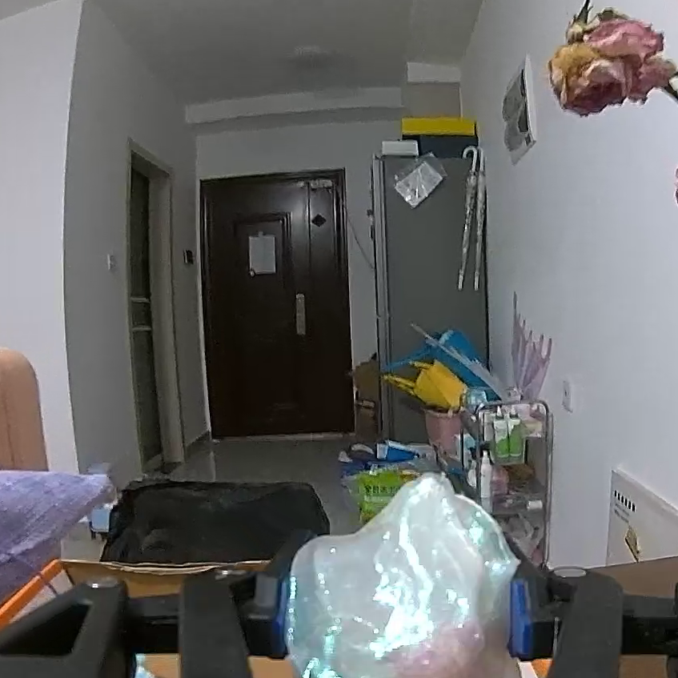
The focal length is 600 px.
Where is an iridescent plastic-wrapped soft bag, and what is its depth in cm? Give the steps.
Pixel: (398, 609)
Edges: (290, 591), (508, 591)
Span in pixels = 508 - 290 = 218 px
True span ≈ 4.0 cm
Distance from the camera = focal length · true span / span in pixels = 600 · 4.0 / 218 = 11.0 cm
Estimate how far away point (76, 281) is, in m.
2.512
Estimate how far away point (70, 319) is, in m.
2.463
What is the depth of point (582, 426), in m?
1.680
